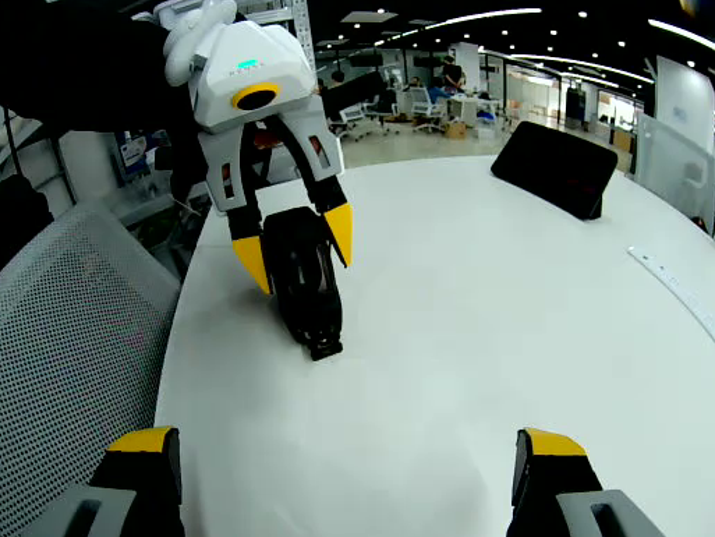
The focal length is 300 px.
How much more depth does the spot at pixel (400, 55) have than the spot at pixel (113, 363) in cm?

421.0

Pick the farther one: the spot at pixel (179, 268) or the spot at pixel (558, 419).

spot at pixel (179, 268)

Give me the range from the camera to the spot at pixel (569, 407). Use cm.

14.9

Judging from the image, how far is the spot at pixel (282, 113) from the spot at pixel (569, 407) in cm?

28.8

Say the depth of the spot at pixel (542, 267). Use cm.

27.3

